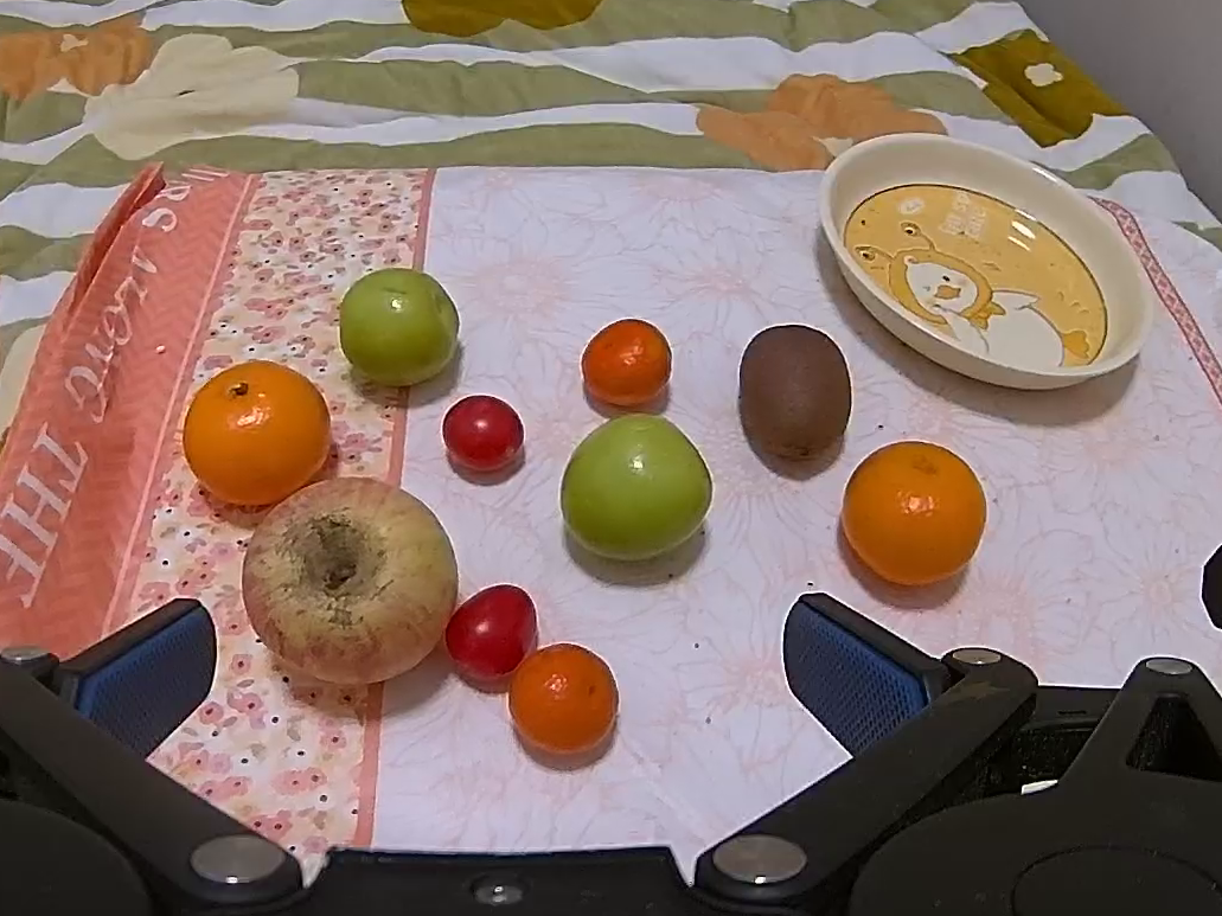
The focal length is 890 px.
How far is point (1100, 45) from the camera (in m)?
1.104
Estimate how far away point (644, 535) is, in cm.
31.7
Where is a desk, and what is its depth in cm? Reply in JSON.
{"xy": [1048, 482], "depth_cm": 35.3}
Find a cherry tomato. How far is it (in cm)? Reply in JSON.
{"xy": [491, 631], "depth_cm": 29.9}
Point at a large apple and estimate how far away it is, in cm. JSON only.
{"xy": [349, 577], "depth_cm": 28.1}
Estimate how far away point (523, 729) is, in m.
0.280
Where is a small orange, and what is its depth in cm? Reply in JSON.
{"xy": [562, 698], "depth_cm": 27.6}
